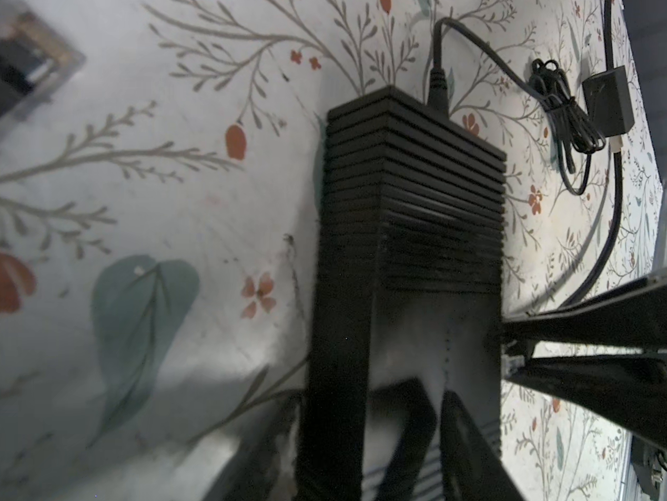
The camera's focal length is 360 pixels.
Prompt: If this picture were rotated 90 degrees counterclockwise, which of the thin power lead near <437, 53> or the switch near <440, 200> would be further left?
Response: The thin power lead

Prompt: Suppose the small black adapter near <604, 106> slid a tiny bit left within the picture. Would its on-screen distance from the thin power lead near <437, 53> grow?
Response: No

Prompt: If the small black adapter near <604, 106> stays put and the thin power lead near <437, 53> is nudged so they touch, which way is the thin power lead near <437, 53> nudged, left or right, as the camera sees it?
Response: Right

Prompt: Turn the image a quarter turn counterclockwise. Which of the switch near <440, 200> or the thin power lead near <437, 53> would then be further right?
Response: The switch

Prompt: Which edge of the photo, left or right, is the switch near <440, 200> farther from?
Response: Left

